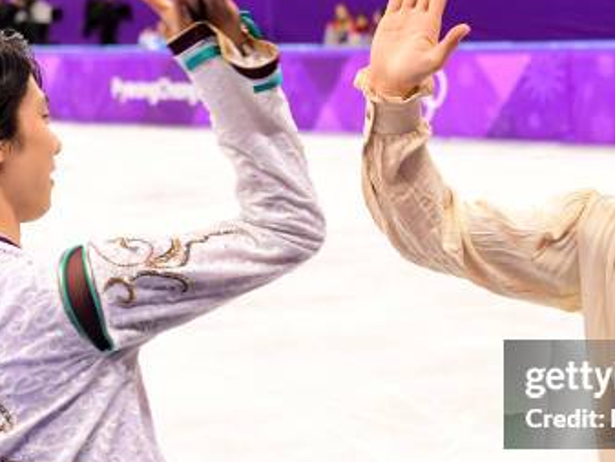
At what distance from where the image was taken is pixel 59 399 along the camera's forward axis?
195 cm

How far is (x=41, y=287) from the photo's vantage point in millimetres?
1931

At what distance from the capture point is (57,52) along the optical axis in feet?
72.5

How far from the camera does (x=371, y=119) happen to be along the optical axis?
2.31m

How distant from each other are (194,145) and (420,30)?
598 inches

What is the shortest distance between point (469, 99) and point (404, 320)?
920 cm

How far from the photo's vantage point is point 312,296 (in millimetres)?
8438

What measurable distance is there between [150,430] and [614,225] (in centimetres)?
85

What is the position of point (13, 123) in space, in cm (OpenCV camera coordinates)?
(-39, -14, 200)

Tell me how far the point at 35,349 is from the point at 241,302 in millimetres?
6570

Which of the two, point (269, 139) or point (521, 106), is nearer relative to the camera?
point (269, 139)

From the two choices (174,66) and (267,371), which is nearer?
(267,371)

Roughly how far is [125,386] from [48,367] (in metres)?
0.12

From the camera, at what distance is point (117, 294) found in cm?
191

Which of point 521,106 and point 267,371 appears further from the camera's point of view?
point 521,106

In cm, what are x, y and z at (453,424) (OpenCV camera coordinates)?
(57, 76, 582)

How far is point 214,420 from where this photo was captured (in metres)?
6.06

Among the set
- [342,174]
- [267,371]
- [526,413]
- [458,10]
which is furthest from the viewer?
[458,10]

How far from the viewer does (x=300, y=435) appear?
576 centimetres

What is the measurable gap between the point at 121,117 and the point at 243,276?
19236 millimetres

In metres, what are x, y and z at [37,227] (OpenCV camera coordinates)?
(-2.06, -0.03, 11.54)

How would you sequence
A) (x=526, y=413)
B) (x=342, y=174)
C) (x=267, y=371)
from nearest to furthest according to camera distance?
(x=526, y=413)
(x=267, y=371)
(x=342, y=174)

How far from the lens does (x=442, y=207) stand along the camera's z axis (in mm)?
2403
